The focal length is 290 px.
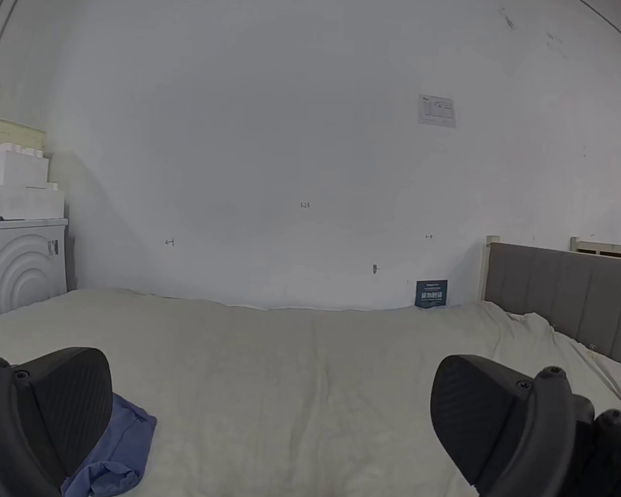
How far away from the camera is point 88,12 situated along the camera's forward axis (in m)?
1.051

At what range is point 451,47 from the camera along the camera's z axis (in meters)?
1.235

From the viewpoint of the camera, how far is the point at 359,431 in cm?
47.4

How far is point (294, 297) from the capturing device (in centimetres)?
131.0

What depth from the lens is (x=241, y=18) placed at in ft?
3.786

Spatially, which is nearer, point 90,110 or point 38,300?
point 38,300

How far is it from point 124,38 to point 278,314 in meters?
1.757

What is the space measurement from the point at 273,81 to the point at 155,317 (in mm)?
1165

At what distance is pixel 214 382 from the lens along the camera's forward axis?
595mm

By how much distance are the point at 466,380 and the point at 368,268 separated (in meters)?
1.266

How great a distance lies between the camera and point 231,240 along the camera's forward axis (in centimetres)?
127.1

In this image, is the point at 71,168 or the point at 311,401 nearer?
the point at 311,401

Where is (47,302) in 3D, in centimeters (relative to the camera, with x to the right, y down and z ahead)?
(-103.0, 25.1, 80.6)

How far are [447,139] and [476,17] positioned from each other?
961 mm

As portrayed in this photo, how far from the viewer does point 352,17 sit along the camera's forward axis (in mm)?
1188

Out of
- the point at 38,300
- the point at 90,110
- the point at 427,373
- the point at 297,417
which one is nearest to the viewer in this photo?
the point at 297,417

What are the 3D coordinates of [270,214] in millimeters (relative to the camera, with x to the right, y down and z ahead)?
(-181, -151, 1271)

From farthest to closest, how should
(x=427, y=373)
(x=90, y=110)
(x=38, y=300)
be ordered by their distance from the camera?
(x=90, y=110), (x=38, y=300), (x=427, y=373)

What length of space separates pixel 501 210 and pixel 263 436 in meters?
1.524

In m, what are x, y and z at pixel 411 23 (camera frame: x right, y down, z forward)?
(0.608, -1.219, 1.208)

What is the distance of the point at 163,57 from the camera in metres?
1.152

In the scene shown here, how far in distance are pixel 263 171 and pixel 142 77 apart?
87.4cm

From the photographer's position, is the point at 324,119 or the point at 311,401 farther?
the point at 324,119
